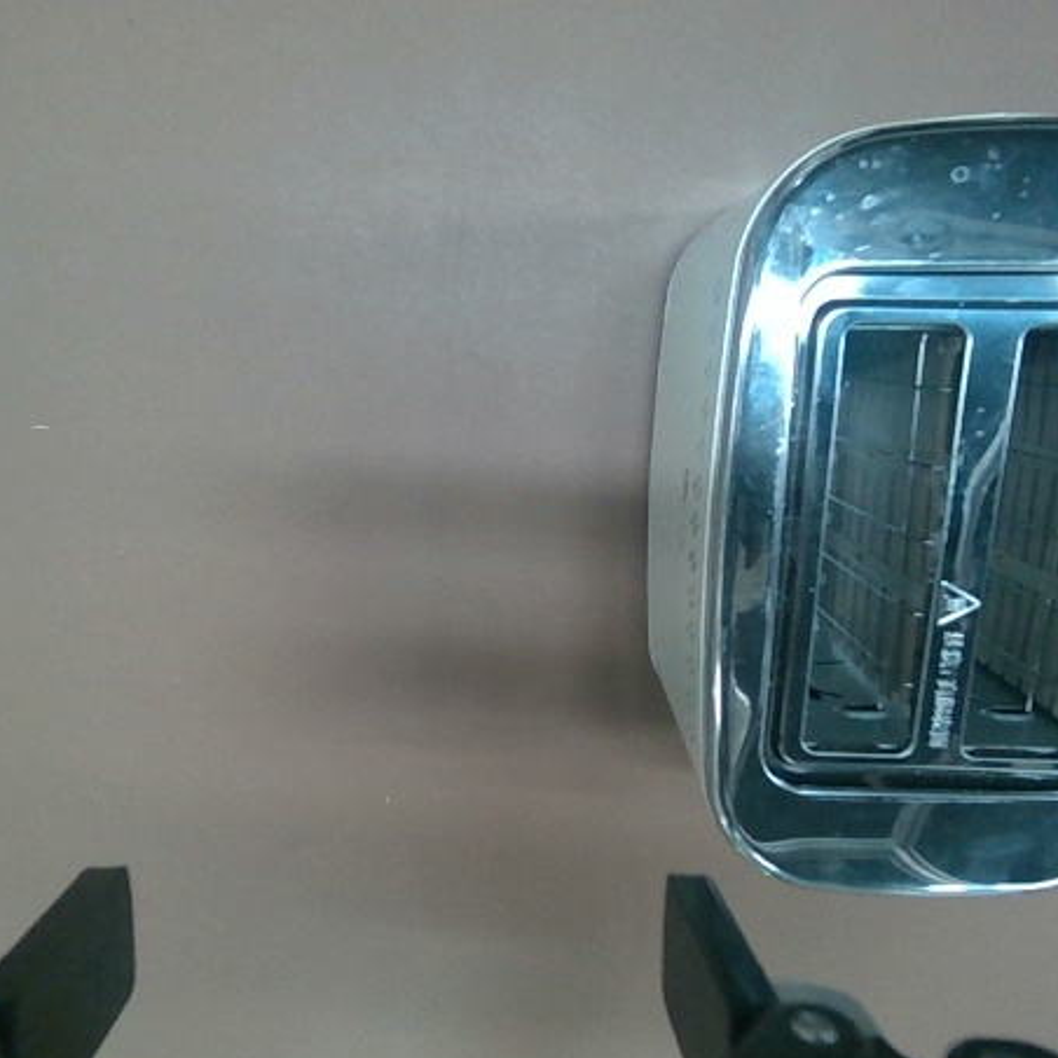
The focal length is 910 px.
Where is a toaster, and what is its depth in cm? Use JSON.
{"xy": [953, 504], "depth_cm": 28.1}
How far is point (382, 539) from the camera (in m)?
0.48
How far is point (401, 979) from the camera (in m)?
0.54
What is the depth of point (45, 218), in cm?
45.4
